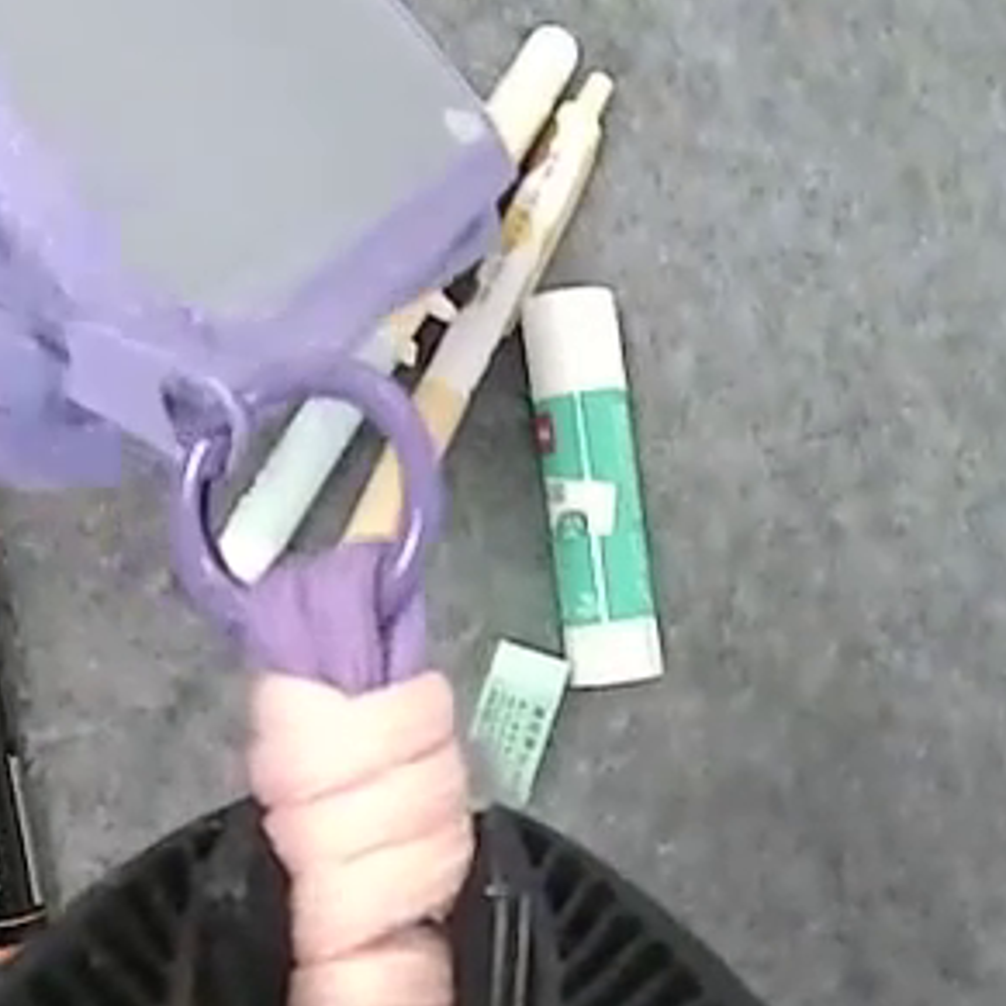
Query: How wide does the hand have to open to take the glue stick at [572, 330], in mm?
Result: 18 mm
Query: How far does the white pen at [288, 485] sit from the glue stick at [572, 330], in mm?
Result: 67 mm
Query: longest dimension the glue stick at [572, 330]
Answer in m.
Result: 0.082 m
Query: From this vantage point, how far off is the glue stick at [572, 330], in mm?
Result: 320 mm
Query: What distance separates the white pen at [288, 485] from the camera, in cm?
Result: 30.5 cm
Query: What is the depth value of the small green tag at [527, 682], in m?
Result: 0.320 m
